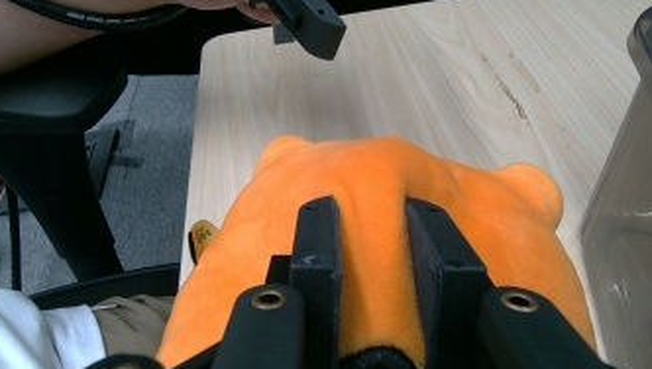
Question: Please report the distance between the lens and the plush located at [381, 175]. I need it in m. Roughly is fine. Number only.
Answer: 0.10

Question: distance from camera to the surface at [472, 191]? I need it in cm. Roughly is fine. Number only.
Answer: 12

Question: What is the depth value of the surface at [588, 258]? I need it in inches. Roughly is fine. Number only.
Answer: 10

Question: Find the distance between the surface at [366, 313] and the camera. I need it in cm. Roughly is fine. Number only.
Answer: 8

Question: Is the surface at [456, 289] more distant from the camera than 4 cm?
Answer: Yes

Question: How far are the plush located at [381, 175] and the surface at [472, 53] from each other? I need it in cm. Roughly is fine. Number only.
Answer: 34

